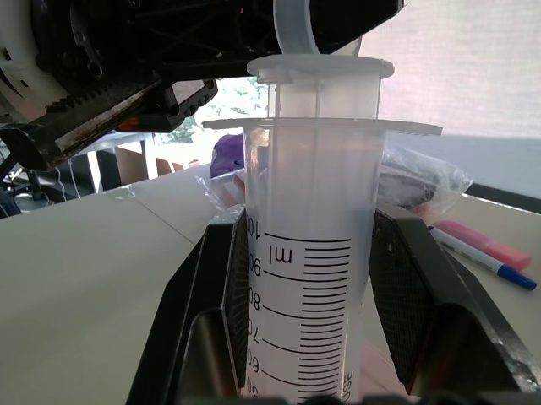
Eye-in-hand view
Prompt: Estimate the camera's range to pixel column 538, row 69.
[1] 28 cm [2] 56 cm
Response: 2

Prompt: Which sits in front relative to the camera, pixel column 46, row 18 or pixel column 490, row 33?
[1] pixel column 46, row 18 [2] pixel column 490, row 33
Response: 1

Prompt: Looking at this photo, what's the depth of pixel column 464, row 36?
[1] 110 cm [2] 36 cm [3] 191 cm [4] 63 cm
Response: 4

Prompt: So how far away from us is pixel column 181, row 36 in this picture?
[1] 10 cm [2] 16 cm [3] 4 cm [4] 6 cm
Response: 1

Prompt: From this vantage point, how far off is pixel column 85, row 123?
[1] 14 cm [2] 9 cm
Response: 2

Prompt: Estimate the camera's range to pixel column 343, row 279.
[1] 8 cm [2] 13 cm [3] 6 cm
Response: 1

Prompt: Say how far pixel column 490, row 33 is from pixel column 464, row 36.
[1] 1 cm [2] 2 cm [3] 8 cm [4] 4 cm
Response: 4

